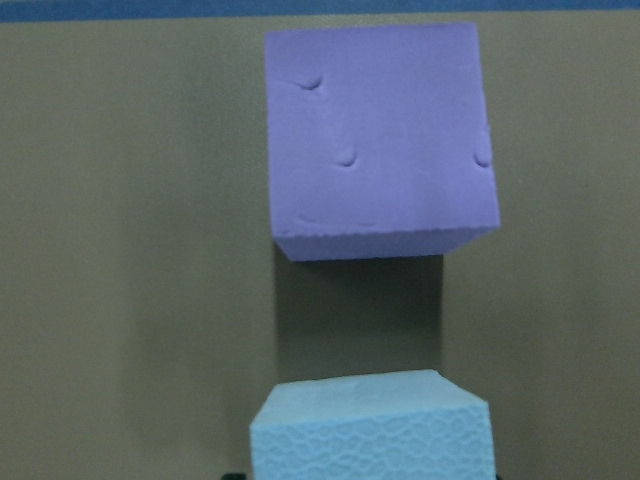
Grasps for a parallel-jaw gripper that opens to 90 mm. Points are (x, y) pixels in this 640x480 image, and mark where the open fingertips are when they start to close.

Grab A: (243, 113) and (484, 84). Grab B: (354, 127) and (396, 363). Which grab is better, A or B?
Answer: A

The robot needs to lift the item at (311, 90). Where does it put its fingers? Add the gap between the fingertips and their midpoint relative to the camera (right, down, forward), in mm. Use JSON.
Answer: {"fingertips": [[240, 186], [495, 154]], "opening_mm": 88, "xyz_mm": [16, -23, 158]}

